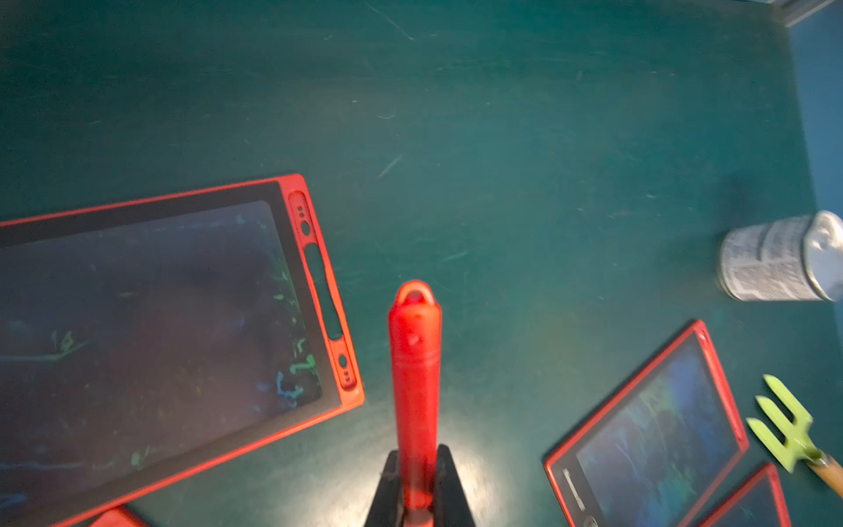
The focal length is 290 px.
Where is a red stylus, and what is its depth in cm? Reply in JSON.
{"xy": [417, 312], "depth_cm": 6.4}
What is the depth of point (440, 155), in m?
0.22
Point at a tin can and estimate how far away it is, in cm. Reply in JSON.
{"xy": [765, 260], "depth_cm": 27.4}
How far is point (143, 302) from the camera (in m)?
0.16
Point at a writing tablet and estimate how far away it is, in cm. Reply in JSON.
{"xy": [177, 352], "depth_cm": 16.1}
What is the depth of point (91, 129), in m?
0.15
